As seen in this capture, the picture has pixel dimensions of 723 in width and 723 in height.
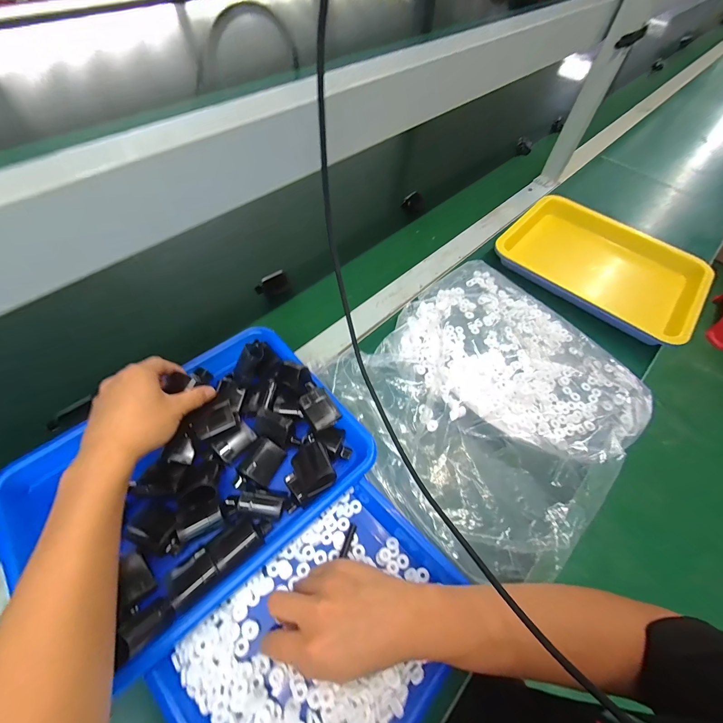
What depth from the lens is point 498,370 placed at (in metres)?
0.50

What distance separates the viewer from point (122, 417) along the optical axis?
290 millimetres

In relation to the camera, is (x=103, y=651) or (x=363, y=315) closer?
(x=103, y=651)

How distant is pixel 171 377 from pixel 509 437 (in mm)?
417

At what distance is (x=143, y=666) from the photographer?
264 millimetres

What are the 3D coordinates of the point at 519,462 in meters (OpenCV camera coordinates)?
(0.197, 0.126, 0.419)

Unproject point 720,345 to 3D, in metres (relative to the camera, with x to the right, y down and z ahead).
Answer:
(1.901, -0.083, 1.776)

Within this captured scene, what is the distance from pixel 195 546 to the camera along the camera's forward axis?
322 millimetres

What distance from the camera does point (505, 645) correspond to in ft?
0.93

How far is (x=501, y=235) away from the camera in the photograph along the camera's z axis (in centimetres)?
64.2

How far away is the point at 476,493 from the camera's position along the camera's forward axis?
402 mm

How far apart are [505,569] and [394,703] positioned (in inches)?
6.48

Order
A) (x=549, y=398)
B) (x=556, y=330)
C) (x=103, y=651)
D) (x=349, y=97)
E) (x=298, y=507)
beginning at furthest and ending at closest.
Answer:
1. (x=349, y=97)
2. (x=556, y=330)
3. (x=549, y=398)
4. (x=298, y=507)
5. (x=103, y=651)

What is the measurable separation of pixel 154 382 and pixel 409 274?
43.8 centimetres

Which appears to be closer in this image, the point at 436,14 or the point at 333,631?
the point at 333,631

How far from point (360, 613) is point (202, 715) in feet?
0.53

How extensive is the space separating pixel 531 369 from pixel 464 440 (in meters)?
0.17

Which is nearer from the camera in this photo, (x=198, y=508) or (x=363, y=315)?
(x=198, y=508)

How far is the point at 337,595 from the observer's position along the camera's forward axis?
28.6 cm

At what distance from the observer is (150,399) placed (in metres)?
0.32

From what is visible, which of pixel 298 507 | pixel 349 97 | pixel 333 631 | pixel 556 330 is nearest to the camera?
pixel 333 631

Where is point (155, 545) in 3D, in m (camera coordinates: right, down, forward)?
(-0.195, 0.174, 0.317)

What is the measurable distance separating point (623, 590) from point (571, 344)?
1.19 meters
